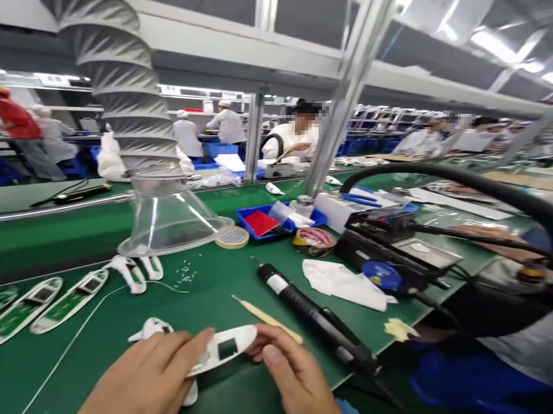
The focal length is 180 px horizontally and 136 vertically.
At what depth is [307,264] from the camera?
1.298 feet

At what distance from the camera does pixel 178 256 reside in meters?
0.354

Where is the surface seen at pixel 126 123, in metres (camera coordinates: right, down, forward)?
(-0.170, -0.129, 0.172)

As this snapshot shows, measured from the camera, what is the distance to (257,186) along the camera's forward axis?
0.956 metres

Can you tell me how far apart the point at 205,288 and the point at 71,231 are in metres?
0.362

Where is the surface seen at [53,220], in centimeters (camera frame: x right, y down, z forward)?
(-51.4, 4.1, 30.7)

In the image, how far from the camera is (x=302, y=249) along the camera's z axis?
0.435 meters

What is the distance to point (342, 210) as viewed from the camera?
0.518 meters

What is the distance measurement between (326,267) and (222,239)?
0.231 meters

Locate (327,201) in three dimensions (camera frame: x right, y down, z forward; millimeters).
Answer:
(131, -21, 538)

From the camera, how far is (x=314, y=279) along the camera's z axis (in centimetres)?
37.0

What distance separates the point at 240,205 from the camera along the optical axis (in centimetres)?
90.4

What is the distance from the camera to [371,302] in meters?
0.350

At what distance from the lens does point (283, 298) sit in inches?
12.26
